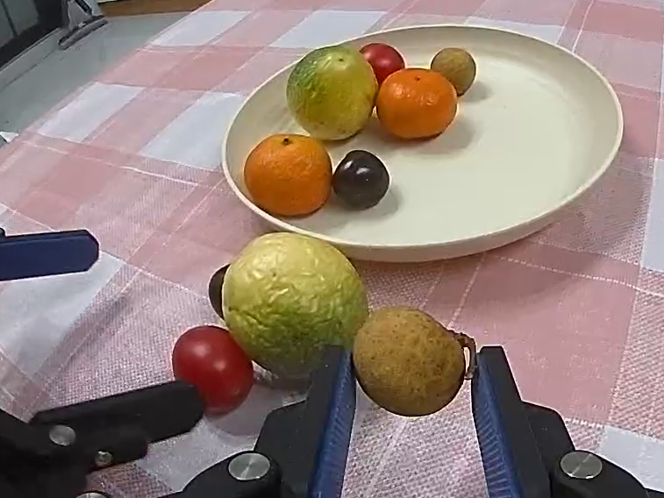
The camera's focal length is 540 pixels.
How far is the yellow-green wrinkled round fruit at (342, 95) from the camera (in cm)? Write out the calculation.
Physical span ~ 4.4 cm
Edges: (290, 78), (373, 106)
Span in pixels = sqrt((373 - 290)**2 + (106 - 78)**2) = 88 px
Depth = focal length * physical span / span in pixels = 540 * 4.4 / 88 = 27.0 cm
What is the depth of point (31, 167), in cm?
32.9
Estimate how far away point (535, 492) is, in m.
0.08
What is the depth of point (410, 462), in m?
0.16
